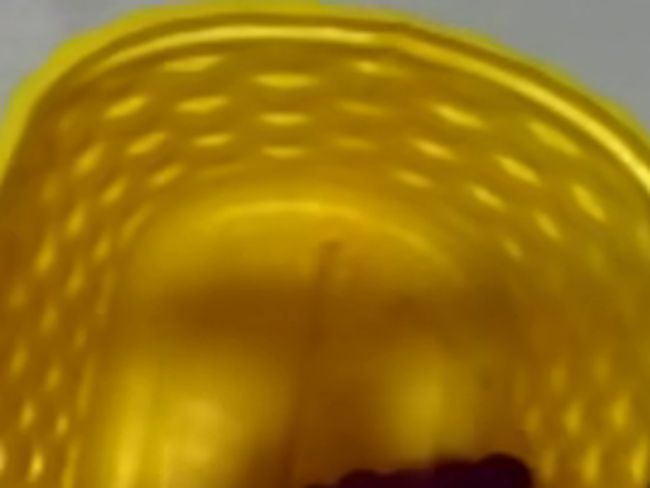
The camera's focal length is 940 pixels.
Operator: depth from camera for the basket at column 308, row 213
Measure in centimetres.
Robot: I'd estimate 31 centimetres.
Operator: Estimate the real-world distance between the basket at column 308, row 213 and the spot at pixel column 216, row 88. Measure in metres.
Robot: That's roughly 0.07 metres.
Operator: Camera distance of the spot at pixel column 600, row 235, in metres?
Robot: Around 0.25 metres.
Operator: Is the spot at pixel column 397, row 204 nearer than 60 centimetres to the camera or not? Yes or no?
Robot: yes
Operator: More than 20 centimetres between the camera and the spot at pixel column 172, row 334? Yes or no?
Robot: yes
